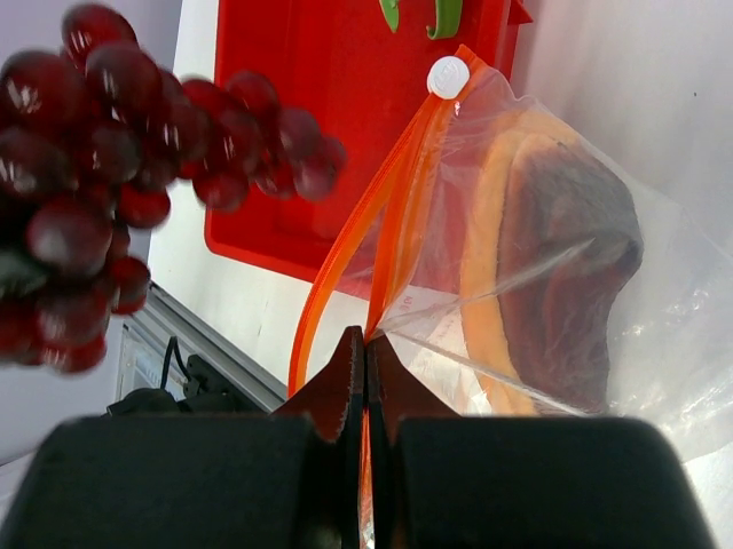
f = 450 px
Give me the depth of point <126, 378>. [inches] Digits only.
30.8
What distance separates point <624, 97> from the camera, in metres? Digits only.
0.298
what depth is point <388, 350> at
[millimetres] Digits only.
120
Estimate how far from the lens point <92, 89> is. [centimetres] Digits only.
13.2
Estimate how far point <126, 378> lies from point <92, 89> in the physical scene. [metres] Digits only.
0.774
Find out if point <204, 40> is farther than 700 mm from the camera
No.
